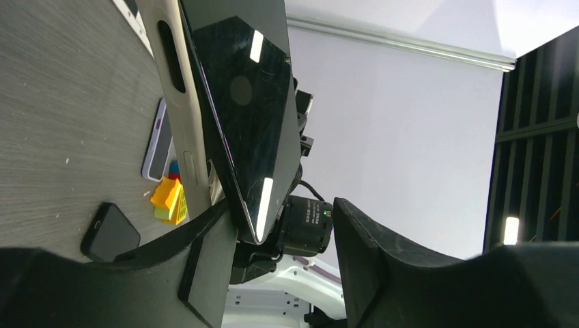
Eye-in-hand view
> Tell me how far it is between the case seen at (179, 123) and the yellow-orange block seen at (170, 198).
0.54 m.
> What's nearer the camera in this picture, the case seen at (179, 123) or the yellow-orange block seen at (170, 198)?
The case.
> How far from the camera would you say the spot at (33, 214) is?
0.29 m.
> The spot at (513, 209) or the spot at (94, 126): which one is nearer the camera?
The spot at (94, 126).
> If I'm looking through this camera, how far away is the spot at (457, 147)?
0.94 m.
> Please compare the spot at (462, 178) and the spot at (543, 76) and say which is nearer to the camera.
The spot at (462, 178).
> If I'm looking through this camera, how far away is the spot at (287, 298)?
0.50 m.
